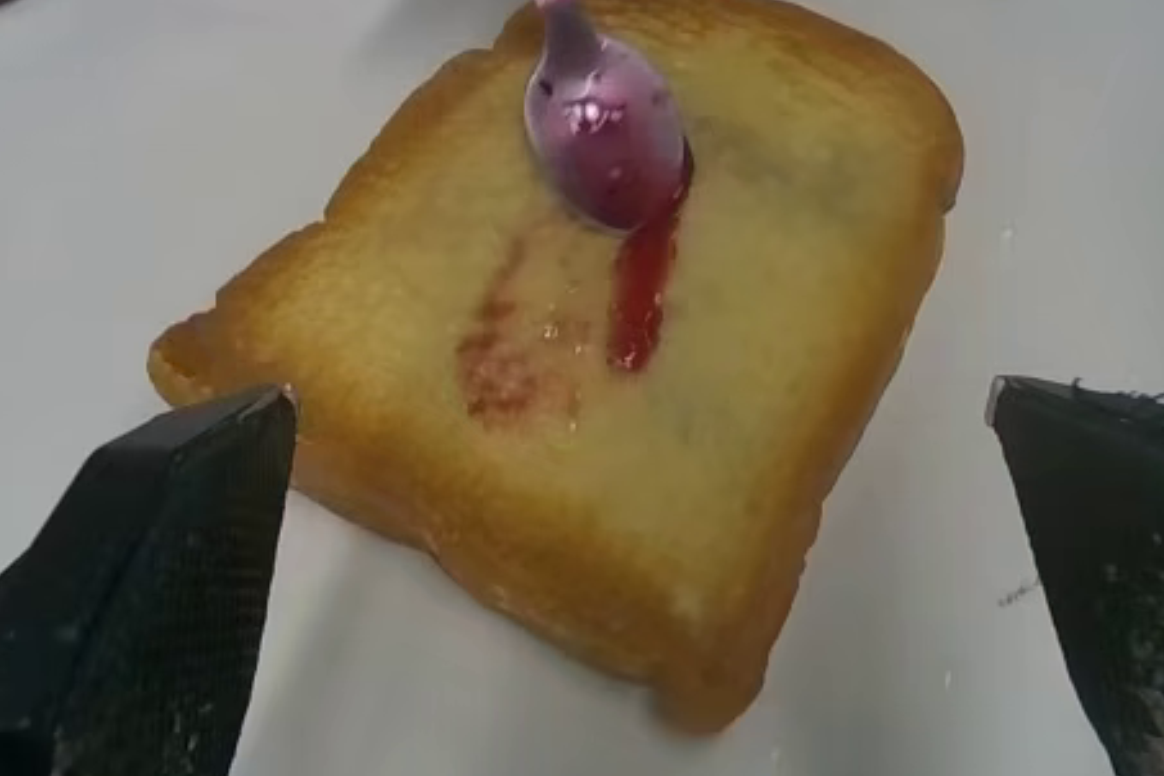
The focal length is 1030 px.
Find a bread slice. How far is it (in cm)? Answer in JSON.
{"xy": [630, 512], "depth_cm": 15.4}
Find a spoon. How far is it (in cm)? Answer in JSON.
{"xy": [602, 114], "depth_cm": 17.0}
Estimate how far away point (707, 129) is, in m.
0.20
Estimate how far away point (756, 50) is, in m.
0.21
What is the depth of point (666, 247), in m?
0.18
